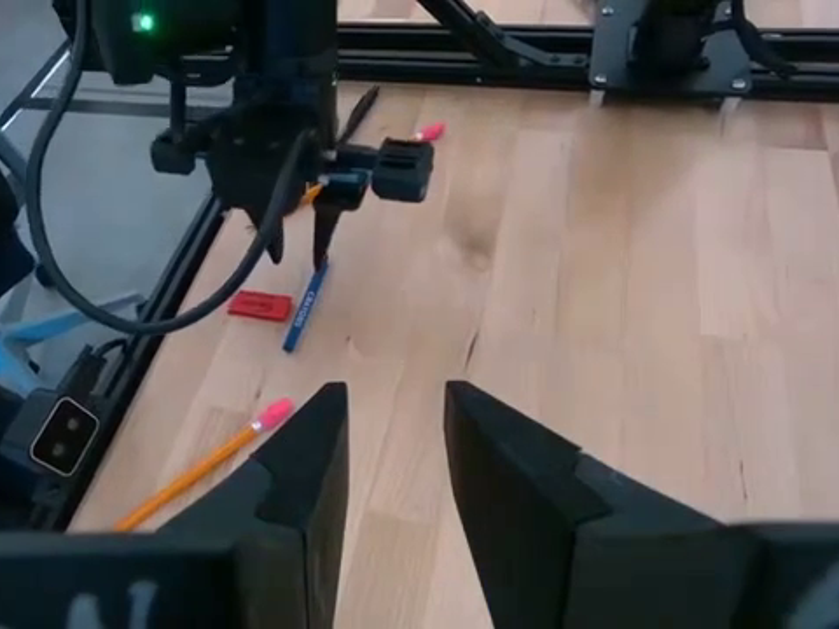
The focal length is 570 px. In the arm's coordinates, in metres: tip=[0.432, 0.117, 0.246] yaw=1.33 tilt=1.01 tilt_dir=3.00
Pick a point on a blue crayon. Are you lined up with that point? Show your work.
Blue crayon: pixel (322, 271)
Spot straight below the gripper: (446, 618)
Gap right in the image ~ -0.073 m
Gap up in the image ~ 0.248 m
Image right, in the arm's axes = (cos(yaw), sin(yaw)) = (cos(1.33), sin(1.33)) = (0.238, 0.971)
Image up, in the arm's axes = (-sin(yaw), cos(yaw)) = (-0.971, 0.238)
Move = gap right * image right + gap up * image up = -0.073 * (0.238, 0.971) + 0.248 * (-0.971, 0.238) = (-0.258, -0.012) m
New position = tip + move = (0.432, 0.117) + (-0.258, -0.012) = (0.174, 0.105) m
Distance to move = sqrt((-0.258)**2 + (-0.012)**2) = 0.258 m
Lined up (within 0.02 m)? 0.258 >= 0.02, so no
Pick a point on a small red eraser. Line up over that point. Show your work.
Small red eraser: pixel (256, 304)
Spot straight below the gripper: (446, 618)
Gap right in the image ~ -0.125 m
Gap up in the image ~ 0.220 m
Image right, in the arm's axes = (cos(yaw), sin(yaw)) = (cos(1.33), sin(1.33)) = (0.238, 0.971)
Image up, in the arm's axes = (-sin(yaw), cos(yaw)) = (-0.971, 0.238)
Move = gap right * image right + gap up * image up = -0.125 * (0.238, 0.971) + 0.220 * (-0.971, 0.238) = (-0.243, -0.069) m
New position = tip + move = (0.432, 0.117) + (-0.243, -0.069) = (0.189, 0.048) m
Distance to move = sqrt((-0.243)**2 + (-0.069)**2) = 0.253 m
Lined up already (within 0.02 m)? 0.253 >= 0.02, so no
